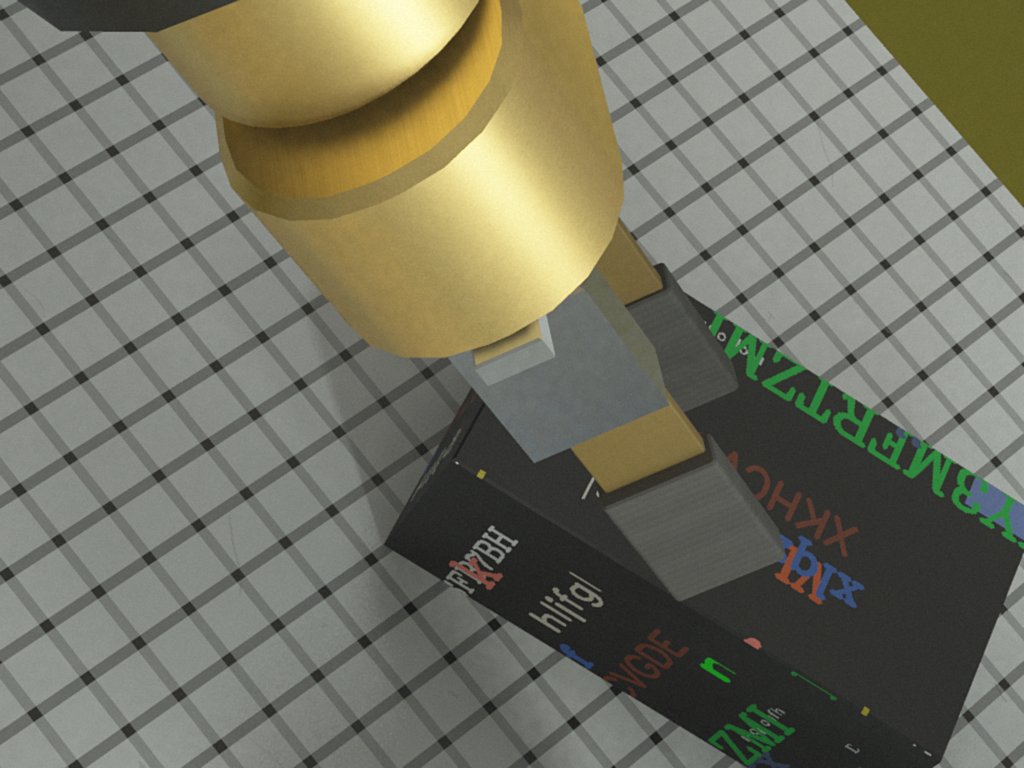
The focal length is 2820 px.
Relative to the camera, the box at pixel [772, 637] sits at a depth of 31.0 inches.
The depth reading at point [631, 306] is 22.0 inches.
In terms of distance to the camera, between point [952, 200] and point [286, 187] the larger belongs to point [952, 200].
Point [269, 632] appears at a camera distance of 31.6 inches.
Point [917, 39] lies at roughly 72.8 inches from the camera.
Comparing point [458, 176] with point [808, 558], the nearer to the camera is point [458, 176].
